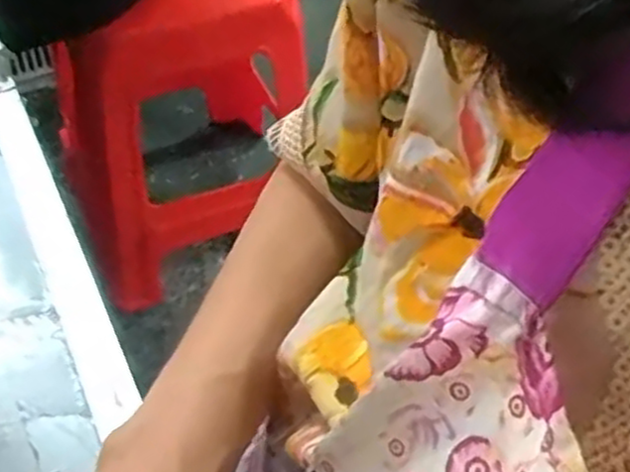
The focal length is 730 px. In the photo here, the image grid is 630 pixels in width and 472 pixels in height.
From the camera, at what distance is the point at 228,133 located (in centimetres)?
142.3

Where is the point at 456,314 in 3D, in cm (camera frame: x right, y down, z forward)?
(3.8, 2.1, 20.1)

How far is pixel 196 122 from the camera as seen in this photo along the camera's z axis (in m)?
1.434

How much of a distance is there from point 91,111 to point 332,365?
740mm

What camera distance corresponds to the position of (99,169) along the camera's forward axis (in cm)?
98.0

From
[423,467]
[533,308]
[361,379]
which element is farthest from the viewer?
[361,379]

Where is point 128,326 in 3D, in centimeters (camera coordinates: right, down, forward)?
(-29.4, 14.3, 113.4)

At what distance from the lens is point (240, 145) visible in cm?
139.9

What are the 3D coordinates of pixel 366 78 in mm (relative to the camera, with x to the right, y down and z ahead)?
(19, -60, 281)

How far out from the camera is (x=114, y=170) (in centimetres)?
99.2

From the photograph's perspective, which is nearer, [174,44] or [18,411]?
[18,411]

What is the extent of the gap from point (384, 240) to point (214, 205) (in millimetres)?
897

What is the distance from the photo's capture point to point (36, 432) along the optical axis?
0.342 metres

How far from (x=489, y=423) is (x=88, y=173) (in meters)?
0.868

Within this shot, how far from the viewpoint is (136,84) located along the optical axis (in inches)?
36.82

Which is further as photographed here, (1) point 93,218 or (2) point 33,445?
(1) point 93,218

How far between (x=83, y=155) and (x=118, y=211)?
0.354 feet

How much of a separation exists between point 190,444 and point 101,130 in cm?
74.8

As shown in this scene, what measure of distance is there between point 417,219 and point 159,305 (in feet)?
3.211

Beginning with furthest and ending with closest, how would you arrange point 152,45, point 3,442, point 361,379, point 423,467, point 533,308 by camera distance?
point 152,45 > point 3,442 > point 361,379 > point 423,467 > point 533,308

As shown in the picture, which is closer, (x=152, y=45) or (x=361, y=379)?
(x=361, y=379)

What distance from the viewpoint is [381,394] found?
0.219 metres

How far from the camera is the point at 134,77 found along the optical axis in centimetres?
92.7
